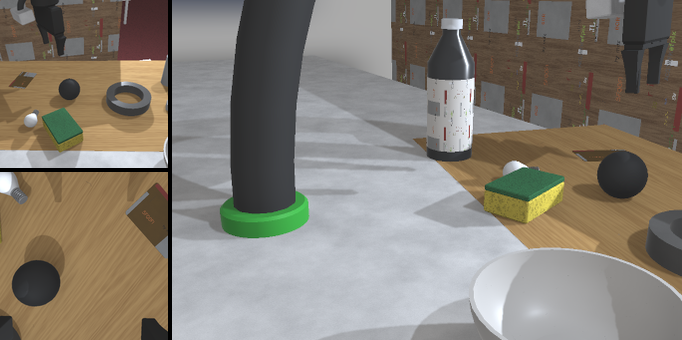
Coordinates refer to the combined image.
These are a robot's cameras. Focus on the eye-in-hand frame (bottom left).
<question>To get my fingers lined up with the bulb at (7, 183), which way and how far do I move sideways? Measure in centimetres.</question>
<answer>left 9 centimetres</answer>
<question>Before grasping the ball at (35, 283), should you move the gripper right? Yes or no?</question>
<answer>no</answer>
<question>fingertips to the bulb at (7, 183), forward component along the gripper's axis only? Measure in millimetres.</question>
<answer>around 92 millimetres</answer>
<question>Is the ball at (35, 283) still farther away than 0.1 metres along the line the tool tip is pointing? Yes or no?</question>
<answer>no</answer>
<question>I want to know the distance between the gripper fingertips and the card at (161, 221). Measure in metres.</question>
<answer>around 0.17 metres</answer>
